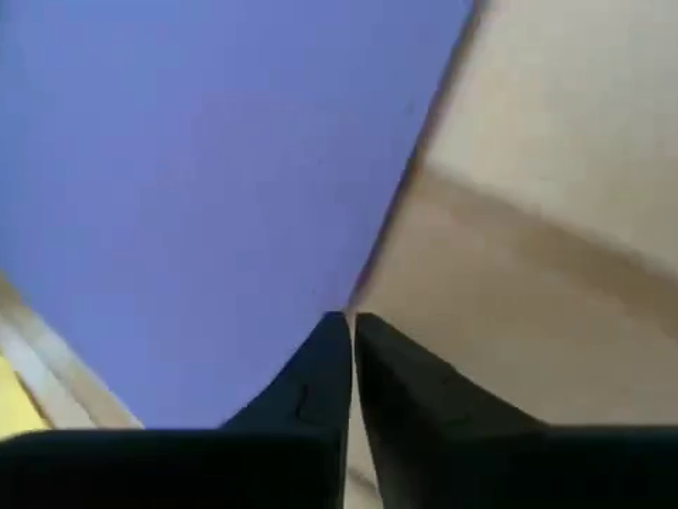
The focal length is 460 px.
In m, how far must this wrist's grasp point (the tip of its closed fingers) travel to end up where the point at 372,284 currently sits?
0.013

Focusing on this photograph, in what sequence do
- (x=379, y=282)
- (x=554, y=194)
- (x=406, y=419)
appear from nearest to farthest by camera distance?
(x=406, y=419) < (x=554, y=194) < (x=379, y=282)

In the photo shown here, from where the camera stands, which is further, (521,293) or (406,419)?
(521,293)

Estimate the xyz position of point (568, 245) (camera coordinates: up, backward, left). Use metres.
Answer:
(0.002, -0.092, -0.044)

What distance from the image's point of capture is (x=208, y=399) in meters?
0.148

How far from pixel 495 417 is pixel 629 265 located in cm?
4.5

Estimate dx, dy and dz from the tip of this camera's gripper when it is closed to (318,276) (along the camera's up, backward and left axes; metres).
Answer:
(0.013, -0.012, 0.010)

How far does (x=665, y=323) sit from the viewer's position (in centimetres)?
8.5

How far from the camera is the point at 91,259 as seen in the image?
0.177m

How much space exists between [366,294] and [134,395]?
0.353ft

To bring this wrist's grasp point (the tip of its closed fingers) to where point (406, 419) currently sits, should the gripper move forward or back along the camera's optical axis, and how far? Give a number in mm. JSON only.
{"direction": "back", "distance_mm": 40}

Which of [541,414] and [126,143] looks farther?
[126,143]

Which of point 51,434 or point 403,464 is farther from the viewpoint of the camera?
point 403,464

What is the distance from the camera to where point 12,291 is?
0.214 meters

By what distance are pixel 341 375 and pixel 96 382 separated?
150 mm

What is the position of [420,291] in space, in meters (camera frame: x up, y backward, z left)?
(-0.009, -0.108, -0.019)

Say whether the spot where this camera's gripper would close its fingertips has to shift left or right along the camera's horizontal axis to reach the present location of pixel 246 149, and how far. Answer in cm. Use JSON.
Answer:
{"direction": "left", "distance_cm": 3.1}

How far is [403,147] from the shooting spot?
0.107 m

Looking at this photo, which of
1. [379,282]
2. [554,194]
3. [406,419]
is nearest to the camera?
[406,419]

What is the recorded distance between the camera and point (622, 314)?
88 mm

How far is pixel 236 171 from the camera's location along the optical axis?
0.440 feet

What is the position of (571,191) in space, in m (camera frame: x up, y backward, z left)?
(0.012, -0.091, -0.045)

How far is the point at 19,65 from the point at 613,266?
23.7cm

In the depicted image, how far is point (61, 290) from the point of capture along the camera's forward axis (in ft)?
0.624

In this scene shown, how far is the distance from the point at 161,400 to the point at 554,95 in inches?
5.90

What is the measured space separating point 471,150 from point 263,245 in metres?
0.062

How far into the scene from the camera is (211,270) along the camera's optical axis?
14.3cm
